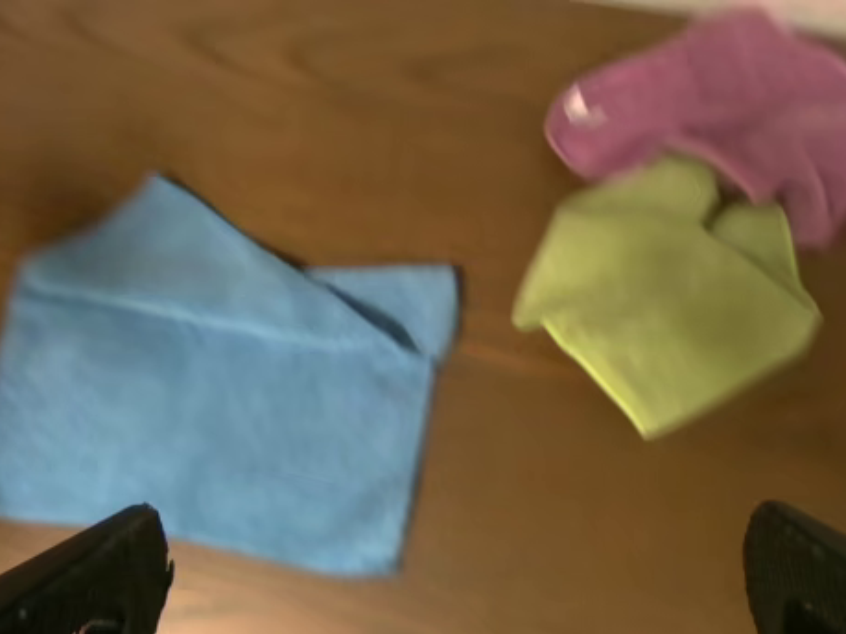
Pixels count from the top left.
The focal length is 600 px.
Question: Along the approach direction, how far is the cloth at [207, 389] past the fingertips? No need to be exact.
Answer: 29 cm

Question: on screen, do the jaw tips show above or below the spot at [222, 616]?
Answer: above

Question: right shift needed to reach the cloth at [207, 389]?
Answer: no

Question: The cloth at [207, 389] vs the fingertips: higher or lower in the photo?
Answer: higher

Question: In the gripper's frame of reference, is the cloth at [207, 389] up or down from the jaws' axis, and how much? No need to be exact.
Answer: down by 14 cm

